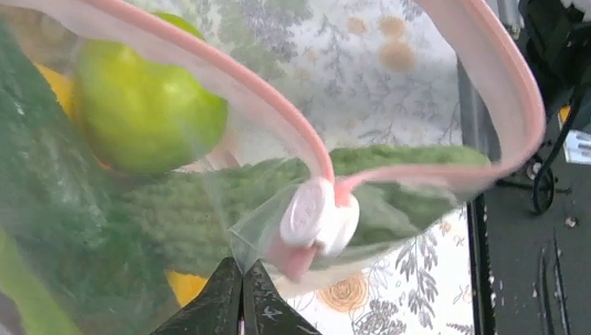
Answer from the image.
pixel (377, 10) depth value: 55.1 cm
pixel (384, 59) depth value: 51.6 cm
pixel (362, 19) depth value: 54.1 cm
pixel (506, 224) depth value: 43.4 cm
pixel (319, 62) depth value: 50.1 cm
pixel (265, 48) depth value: 50.0 cm
